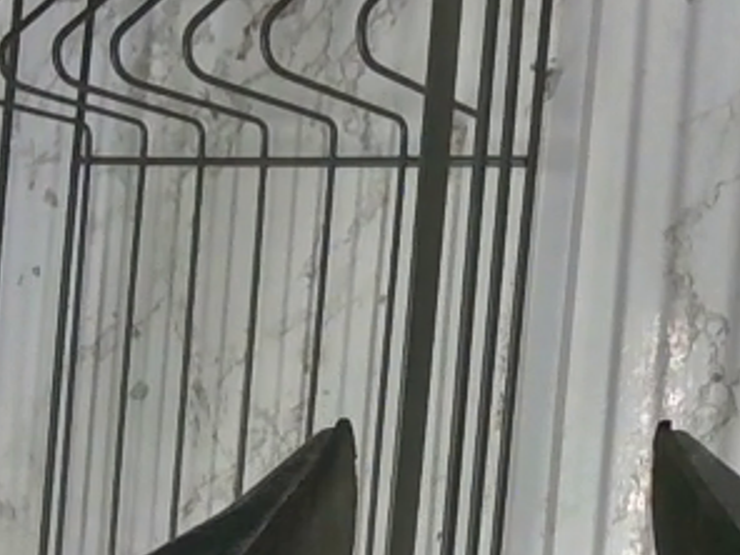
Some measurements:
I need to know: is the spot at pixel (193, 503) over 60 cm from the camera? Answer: no
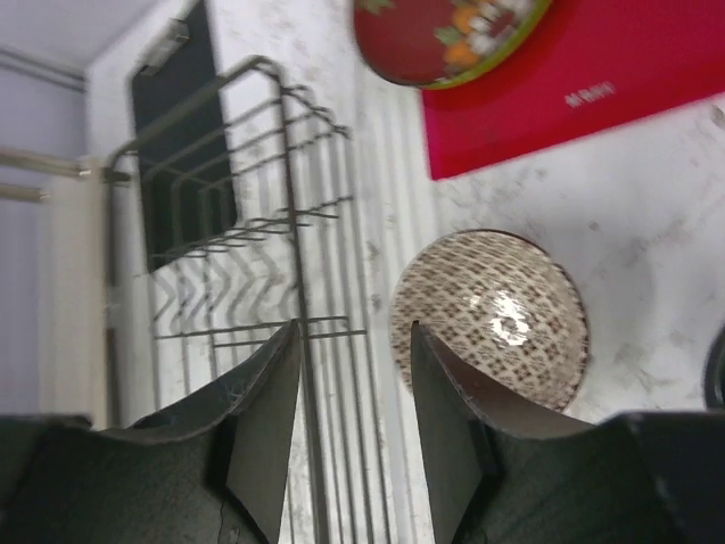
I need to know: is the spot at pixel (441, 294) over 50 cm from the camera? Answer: no
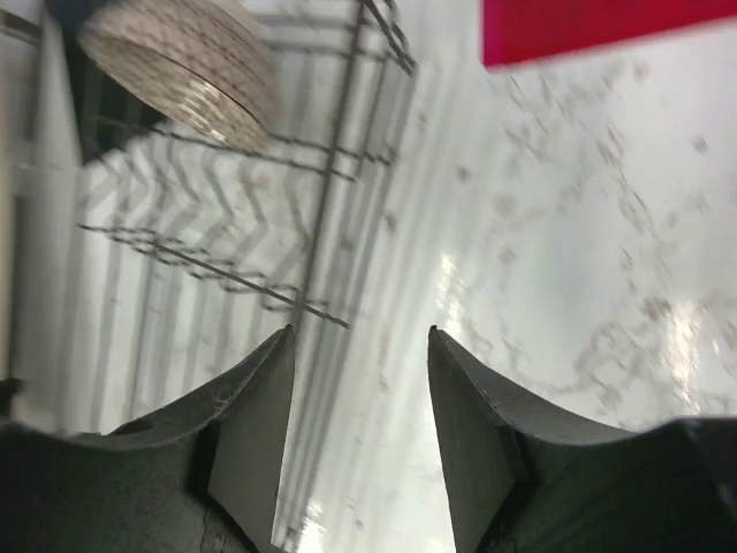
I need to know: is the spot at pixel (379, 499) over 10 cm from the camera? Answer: yes
